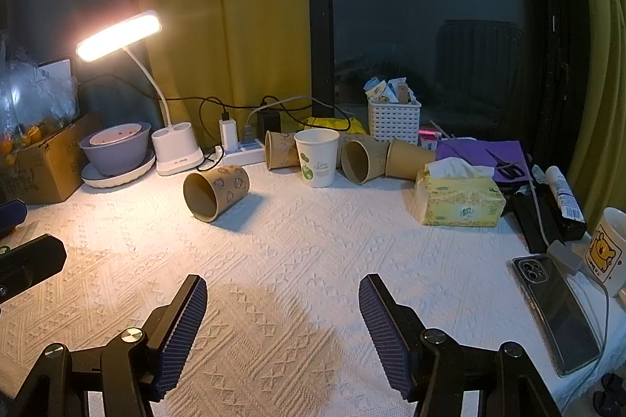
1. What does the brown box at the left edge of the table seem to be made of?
It seems to be made of cardboard.
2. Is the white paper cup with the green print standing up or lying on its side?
The white paper cup is standing upright.
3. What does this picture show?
Two black gripper jaws face a table with a white patterned cloth, holding paper cups, a lit lamp, a tissue pack, a phone and other household items.
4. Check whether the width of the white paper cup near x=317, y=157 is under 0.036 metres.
nope
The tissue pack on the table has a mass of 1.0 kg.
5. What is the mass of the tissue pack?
The tissue pack has a mass of 1.0 kg.
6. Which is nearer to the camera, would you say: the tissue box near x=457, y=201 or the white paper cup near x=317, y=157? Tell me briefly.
The tissue box, it seems.
